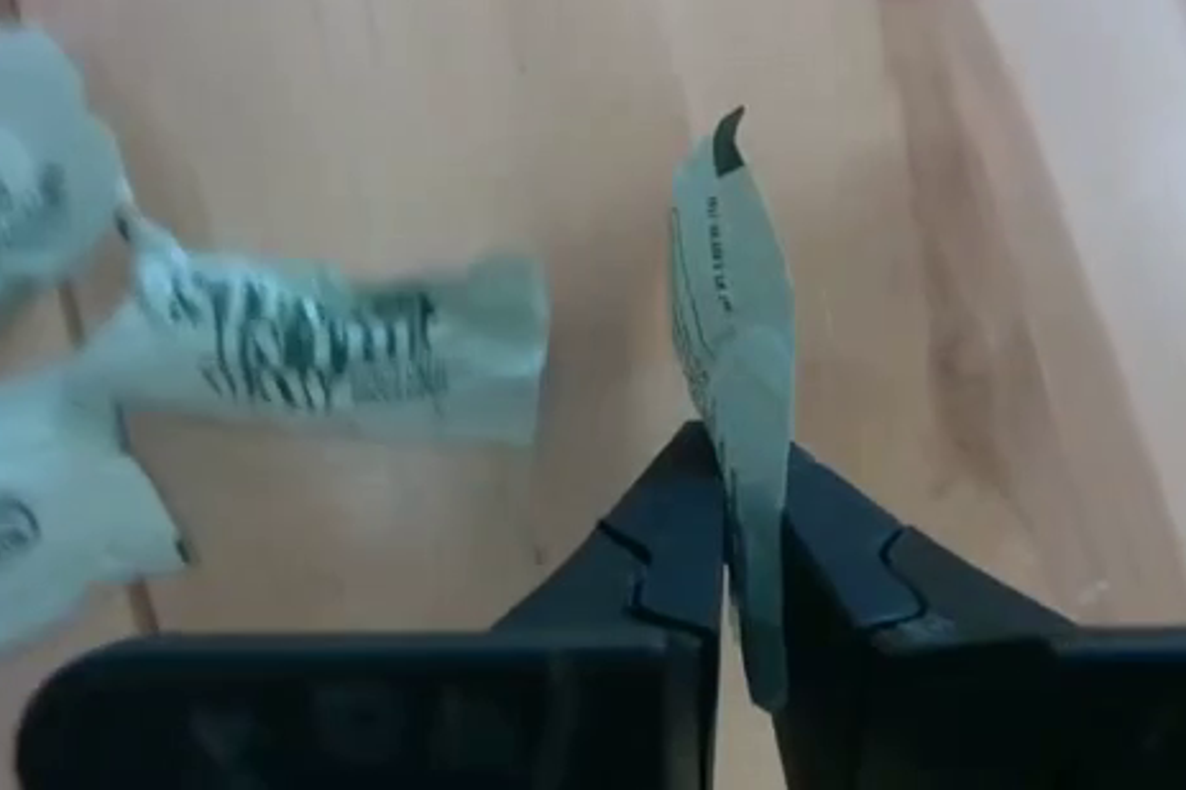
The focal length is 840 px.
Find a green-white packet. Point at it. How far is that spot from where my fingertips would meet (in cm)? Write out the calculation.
Where the fingertips would meet: pixel (746, 469), depth ≈ 10.9 cm
Green-white packet: pixel (244, 338), depth ≈ 10.0 cm
Forward = object depth - fingertip depth = 10.0 - 10.9 = -0.9 cm
Right of the fingertips ≈ -6.2 cm
Down from the fingertips ≈ -1.7 cm
Total distance = √(forward² + right² + down²) = √((-0.9)² + (-6.2)² + (-1.7)²) = 6.5 cm
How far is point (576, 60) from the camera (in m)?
0.120
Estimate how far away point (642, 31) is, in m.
0.122
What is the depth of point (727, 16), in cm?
12.5
